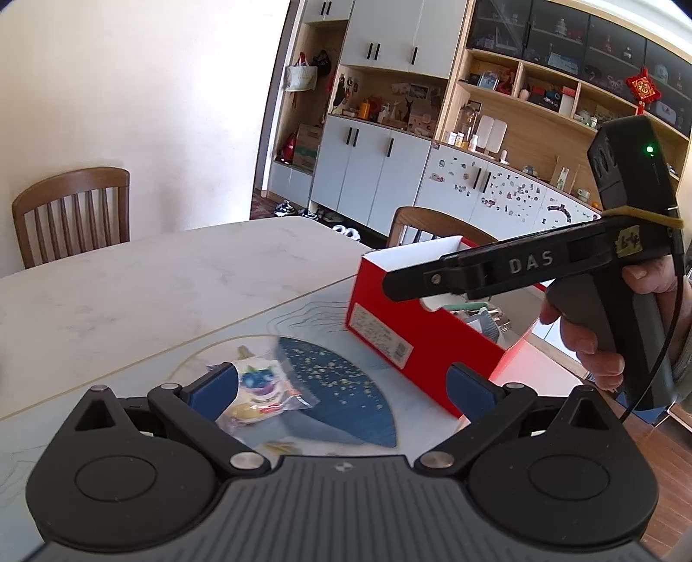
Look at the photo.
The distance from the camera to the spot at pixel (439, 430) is 320 millimeters.
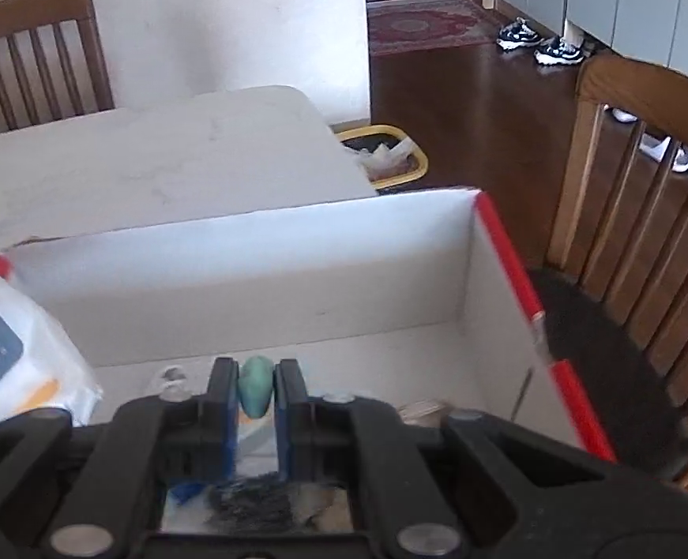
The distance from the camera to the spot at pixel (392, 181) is 1335 millimeters.
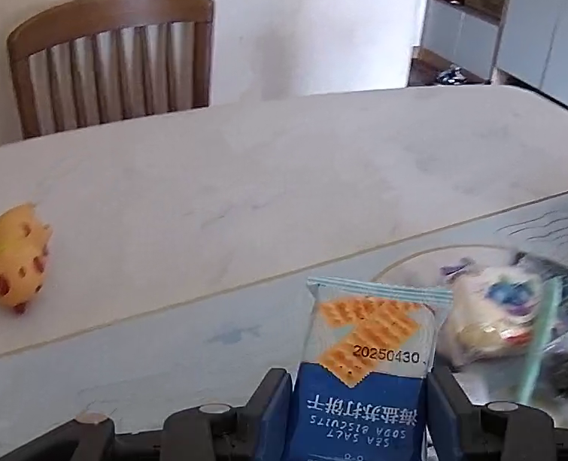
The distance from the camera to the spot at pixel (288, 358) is 347 millimeters.
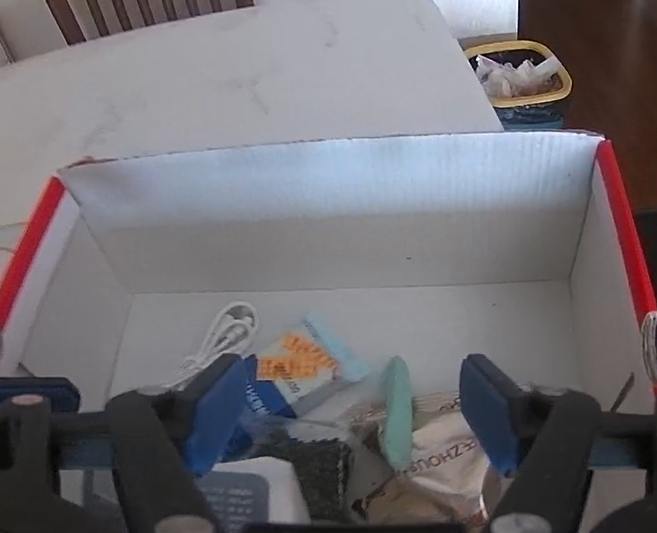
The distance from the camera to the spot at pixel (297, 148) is 254 millimeters.
